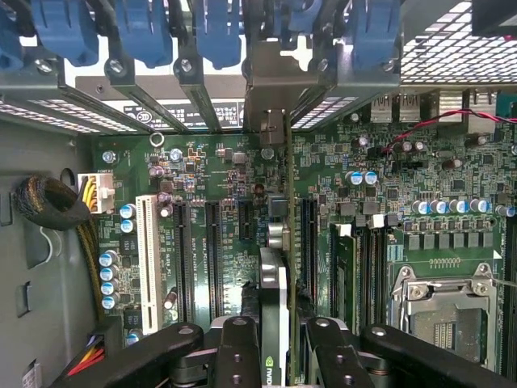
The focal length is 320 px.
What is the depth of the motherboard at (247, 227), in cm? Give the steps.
Actual size ≈ 27.5 cm
Edge pixels: (97, 216), (505, 247)
Size in pixels = √((505 - 97)² + (247 - 216)²) = 409 px
Distance = focal length × actual size / size in pixels = 320 × 27.5 / 409 = 21.5 cm
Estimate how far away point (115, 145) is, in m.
0.199
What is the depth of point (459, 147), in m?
0.212
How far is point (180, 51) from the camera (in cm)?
9.0
